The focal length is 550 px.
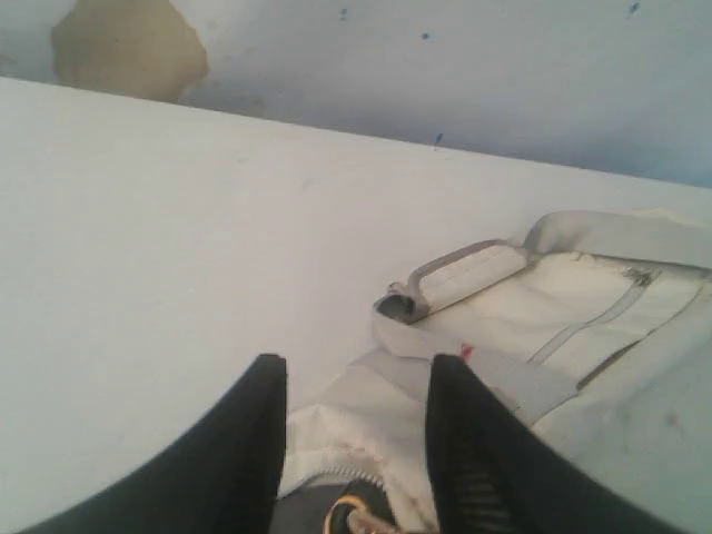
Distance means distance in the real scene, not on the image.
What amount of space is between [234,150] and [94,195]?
0.399 ft

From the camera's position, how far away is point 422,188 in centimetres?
52.9

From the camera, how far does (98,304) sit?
0.380 m

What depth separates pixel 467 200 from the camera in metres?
0.533

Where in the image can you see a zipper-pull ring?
(354, 518)

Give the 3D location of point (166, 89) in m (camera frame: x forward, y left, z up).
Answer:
(0.506, 0.173, 0.140)

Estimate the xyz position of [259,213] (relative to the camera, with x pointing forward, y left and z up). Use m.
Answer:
(0.462, 0.081, 0.025)

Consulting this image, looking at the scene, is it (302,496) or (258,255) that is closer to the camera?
(302,496)

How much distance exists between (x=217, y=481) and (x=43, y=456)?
1.054 ft

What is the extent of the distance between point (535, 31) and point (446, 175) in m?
0.150

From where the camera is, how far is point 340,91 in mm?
525

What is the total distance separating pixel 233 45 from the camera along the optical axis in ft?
1.526

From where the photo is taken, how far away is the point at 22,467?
320mm

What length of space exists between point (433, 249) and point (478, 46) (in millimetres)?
184

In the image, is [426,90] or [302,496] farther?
[426,90]

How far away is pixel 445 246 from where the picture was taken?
49.3 cm

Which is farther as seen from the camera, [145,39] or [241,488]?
[145,39]

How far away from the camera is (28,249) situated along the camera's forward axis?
1.253 feet
